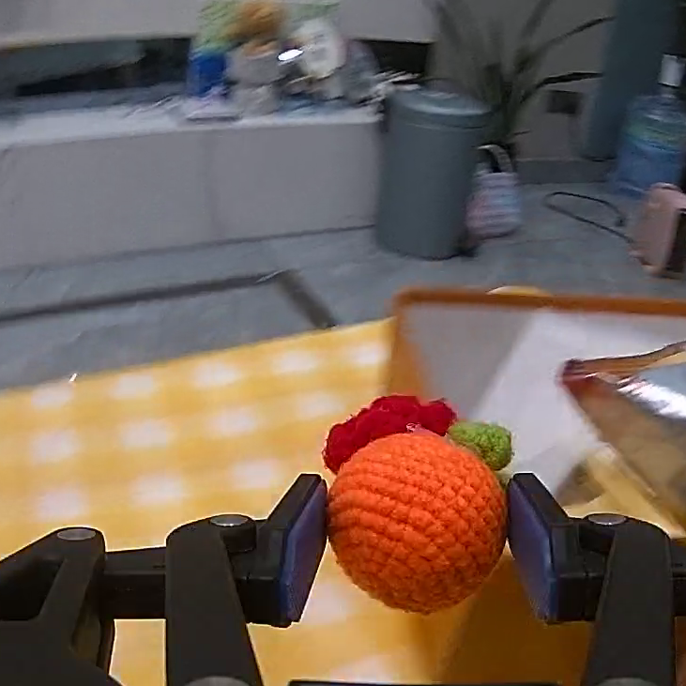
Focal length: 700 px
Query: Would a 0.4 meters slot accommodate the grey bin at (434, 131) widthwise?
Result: Yes.
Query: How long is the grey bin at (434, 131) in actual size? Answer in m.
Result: I make the grey bin at (434, 131) about 0.420 meters.
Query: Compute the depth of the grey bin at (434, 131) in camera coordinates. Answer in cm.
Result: I'd say 162.7 centimeters.
